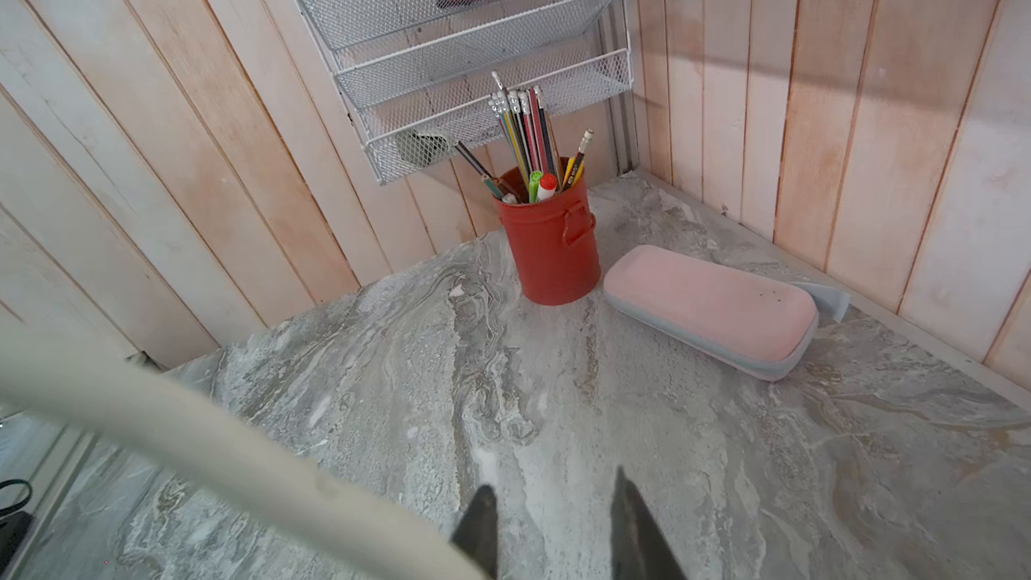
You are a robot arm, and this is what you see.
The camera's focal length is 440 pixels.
Q: Can you estimate how far the pink case at <746, 318> is from the red pencil cup at <551, 228>? Write numbers in words.
A: Eighteen centimetres
Q: Which sits in front relative to the camera, the red pencil cup at <551, 228> or the pink case at <746, 318>?
A: The pink case
Q: Give me the width of the pink case at <746, 318>, please. Write numbers in words.
A: Seven centimetres
Q: Sanity check: how long is the pink case at <746, 318> really? Write numbers in words.
A: Seventeen centimetres
